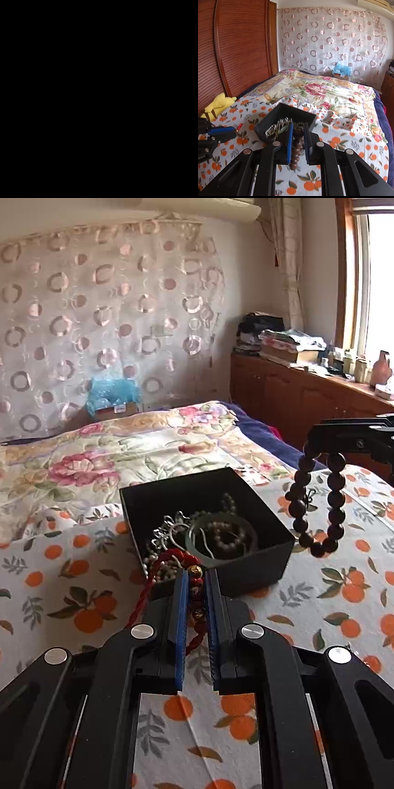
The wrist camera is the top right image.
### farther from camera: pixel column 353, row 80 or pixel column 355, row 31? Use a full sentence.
Out of pixel column 353, row 80 and pixel column 355, row 31, the one further from the camera is pixel column 353, row 80.

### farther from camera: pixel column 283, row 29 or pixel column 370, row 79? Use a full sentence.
Out of pixel column 283, row 29 and pixel column 370, row 79, the one further from the camera is pixel column 283, row 29.

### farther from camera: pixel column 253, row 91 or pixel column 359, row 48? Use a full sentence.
Out of pixel column 253, row 91 and pixel column 359, row 48, the one further from the camera is pixel column 359, row 48.

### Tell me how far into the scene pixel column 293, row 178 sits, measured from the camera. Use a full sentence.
From where the picture was taken, pixel column 293, row 178 is about 0.16 m away.

